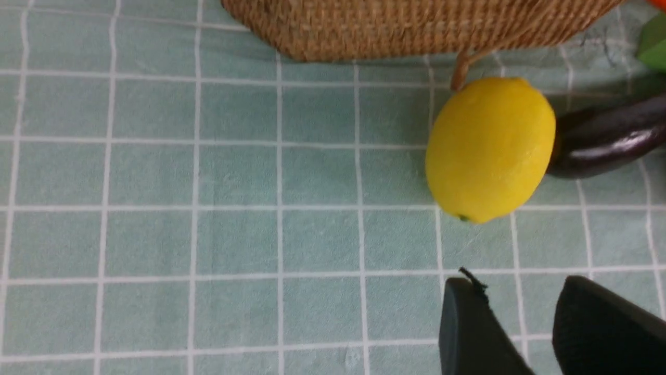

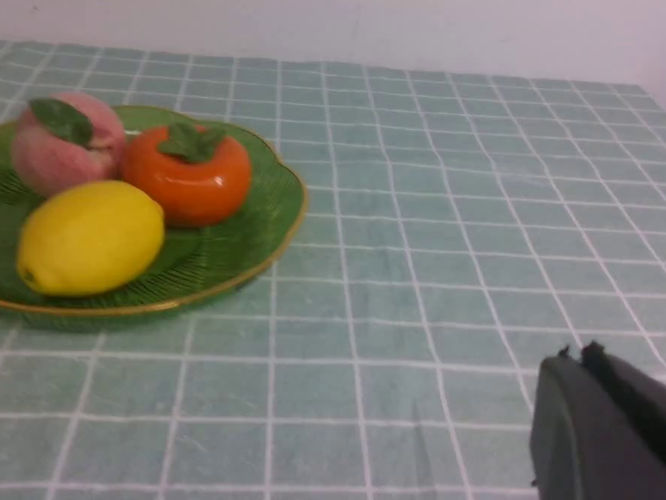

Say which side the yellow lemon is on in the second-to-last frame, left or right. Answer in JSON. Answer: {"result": "right"}
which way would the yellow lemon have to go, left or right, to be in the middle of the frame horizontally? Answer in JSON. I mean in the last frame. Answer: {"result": "right"}
